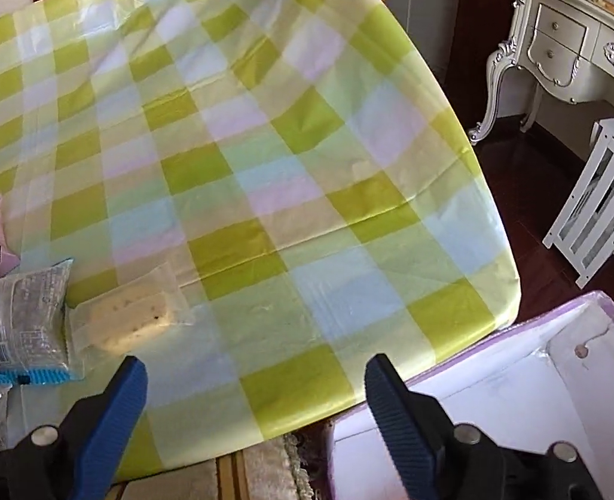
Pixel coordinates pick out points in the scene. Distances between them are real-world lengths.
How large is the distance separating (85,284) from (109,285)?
0.022m

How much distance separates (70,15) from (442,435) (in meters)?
0.656

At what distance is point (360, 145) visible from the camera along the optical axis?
0.310 meters

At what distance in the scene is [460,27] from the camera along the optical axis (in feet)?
4.292

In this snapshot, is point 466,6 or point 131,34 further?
point 466,6

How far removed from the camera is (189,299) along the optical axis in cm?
22.7

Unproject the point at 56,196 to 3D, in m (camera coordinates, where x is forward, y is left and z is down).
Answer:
(0.291, 0.237, -0.055)

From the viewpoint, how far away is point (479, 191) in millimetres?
256

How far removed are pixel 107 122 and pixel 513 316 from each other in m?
0.446

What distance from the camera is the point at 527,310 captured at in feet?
3.101

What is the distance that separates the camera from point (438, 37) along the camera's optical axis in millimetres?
1593

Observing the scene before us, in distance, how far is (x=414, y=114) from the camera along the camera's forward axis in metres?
0.276

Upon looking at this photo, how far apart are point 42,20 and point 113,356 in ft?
1.813

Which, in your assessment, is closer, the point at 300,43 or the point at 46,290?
the point at 46,290

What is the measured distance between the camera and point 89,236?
259mm

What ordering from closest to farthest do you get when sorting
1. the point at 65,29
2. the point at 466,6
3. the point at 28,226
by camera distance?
the point at 28,226
the point at 65,29
the point at 466,6

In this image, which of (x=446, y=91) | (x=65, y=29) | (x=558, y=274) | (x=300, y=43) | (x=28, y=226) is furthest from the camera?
(x=446, y=91)

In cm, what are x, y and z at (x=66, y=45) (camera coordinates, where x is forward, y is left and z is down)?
(41.6, 35.6, -32.8)

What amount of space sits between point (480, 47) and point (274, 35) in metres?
1.350

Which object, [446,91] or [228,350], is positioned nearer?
[228,350]

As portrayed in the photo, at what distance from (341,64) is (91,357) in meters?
0.311

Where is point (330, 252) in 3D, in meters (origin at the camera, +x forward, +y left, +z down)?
(0.255, -0.017, 0.002)

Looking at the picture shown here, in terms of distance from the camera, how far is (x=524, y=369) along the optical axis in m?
0.342
